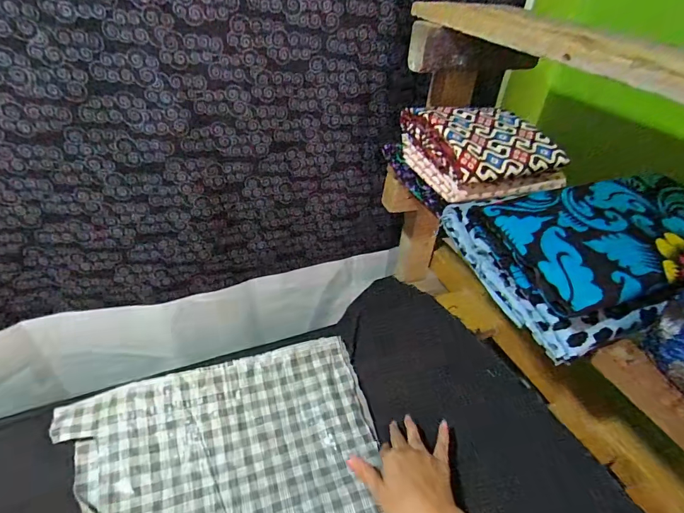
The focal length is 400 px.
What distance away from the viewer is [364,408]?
535 mm

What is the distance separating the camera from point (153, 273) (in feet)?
2.132

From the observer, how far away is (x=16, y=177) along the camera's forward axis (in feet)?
1.664

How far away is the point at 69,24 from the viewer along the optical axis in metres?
0.432

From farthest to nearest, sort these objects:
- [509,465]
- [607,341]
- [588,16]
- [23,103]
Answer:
[588,16] > [509,465] > [23,103] > [607,341]

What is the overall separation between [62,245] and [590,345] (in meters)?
0.678

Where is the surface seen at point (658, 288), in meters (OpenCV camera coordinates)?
(0.289, 0.030, 0.362)

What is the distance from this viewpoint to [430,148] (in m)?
0.499

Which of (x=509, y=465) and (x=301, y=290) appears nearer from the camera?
(x=509, y=465)

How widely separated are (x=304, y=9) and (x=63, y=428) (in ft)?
1.952

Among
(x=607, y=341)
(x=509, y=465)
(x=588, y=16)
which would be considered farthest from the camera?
(x=588, y=16)

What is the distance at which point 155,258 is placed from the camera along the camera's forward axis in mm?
634

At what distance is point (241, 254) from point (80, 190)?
0.257 meters

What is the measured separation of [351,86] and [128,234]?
0.405 meters

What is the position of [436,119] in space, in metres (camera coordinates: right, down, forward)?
(0.120, -0.174, 0.502)

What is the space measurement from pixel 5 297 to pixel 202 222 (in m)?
0.310

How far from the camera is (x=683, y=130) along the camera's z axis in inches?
21.33

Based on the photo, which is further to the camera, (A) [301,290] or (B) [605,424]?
(A) [301,290]

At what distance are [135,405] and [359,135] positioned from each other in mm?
509

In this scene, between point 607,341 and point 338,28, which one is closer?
point 607,341

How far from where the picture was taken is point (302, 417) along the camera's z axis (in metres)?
0.514

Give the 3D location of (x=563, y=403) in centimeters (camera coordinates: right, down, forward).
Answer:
(31.8, 21.0, 56.7)

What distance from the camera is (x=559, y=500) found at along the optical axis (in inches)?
18.54
